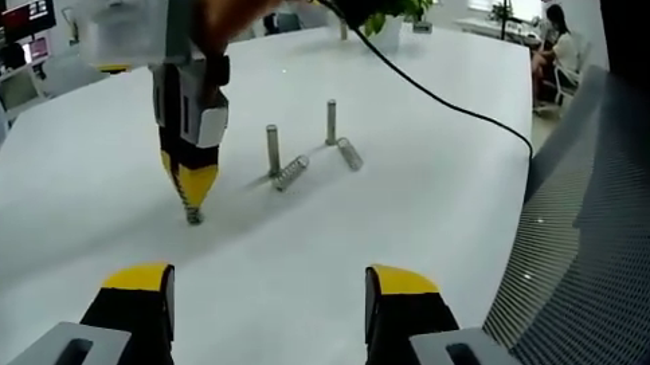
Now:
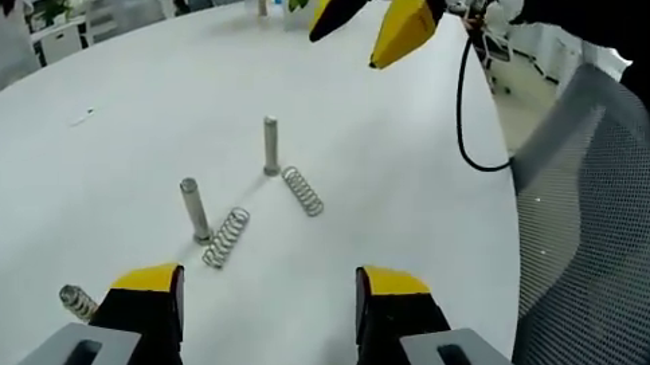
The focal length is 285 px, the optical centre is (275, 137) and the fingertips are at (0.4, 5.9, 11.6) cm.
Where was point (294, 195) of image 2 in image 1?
[343, 155]
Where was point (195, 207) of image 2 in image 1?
[273, 147]
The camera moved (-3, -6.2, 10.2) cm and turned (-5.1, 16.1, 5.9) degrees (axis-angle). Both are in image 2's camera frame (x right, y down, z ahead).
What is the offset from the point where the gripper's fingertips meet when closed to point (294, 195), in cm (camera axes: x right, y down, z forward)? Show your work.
Same point in image 1: (343, 155)
Lens distortion: small
Corrected for the turn = (343, 155) rotated by (5.1, -16.1, -5.9) degrees = (262, 127)
Parallax in y = 127 - 195 = -68 px
Pixels from centre = 127 - 137 = -10 px
Depth = (focal length * move down - pixels from centre * move ahead) / parallax = (285 * (-6.2) - (-10) * 10.2) / (-68) = (-1767 - (-102)) / (-68) = -1665 / (-68) = 24.5 cm
Right of the camera = (x - centre x) * depth / focal length = (294 - 275) * 24.5 / 285 = 1.6 cm
Down from the camera = (y - centre y) * depth / focal length = (195 - 137) * 24.5 / 285 = 5.0 cm
Offset = (right, down, depth) - fingertips = (1.6, 5.0, 24.5) - (0.4, 5.9, 11.6) = (1.2, -0.9, 12.9) cm
Between the fingers? no
